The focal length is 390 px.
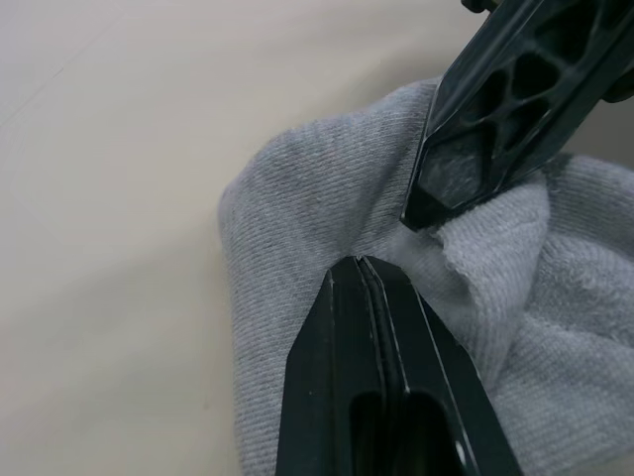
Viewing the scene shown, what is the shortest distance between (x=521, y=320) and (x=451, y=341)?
0.021 m

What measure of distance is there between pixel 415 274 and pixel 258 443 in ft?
0.156

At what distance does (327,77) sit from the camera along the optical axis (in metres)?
0.182

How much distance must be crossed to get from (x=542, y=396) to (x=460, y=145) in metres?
0.049

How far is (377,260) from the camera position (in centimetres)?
8.5

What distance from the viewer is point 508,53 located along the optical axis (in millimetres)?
71

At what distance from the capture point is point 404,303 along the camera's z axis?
2.67 inches

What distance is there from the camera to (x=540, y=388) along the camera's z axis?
7.1 cm

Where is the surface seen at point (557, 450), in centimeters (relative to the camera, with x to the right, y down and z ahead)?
(4.0, 3.6, 6.5)

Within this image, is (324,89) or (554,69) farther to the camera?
(324,89)

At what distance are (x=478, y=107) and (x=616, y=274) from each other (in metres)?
0.040

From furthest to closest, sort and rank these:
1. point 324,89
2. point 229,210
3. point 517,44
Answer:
point 324,89, point 229,210, point 517,44

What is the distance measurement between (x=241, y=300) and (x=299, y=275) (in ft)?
0.049

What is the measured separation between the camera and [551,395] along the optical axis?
69 millimetres

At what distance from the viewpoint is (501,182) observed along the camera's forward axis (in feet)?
0.257

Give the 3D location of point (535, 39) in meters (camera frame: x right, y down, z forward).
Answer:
(0.040, -0.036, 0.070)

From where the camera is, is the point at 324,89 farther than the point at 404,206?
Yes

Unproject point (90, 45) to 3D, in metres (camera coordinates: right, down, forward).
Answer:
(-0.147, -0.125, 0.251)

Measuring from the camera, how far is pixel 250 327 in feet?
0.287

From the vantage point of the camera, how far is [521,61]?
7.1 centimetres

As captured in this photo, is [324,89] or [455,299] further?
[324,89]

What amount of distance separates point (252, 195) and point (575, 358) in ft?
0.241

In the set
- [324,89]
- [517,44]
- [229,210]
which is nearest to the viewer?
[517,44]
